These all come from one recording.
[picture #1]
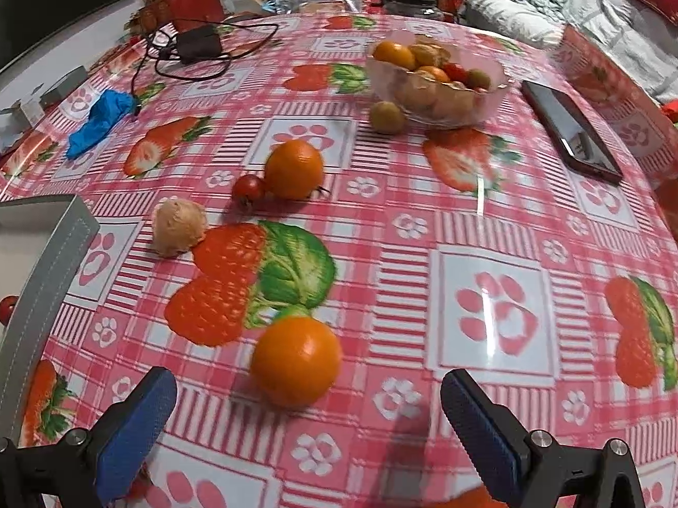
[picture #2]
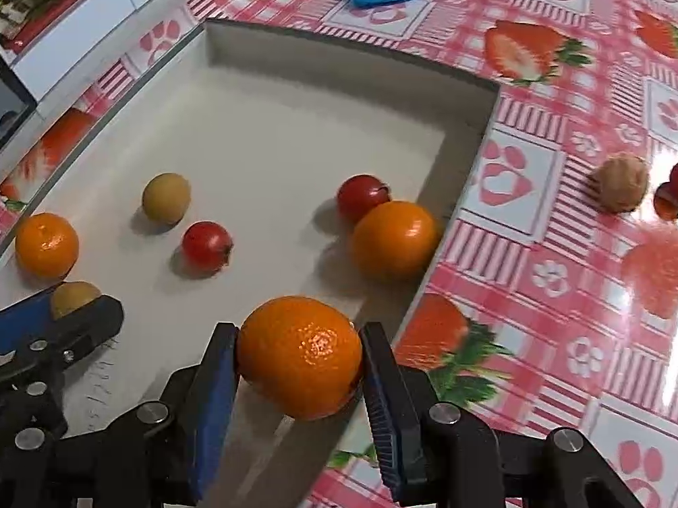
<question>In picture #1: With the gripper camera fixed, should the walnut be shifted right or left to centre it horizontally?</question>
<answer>right</answer>
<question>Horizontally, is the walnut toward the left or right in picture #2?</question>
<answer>right</answer>
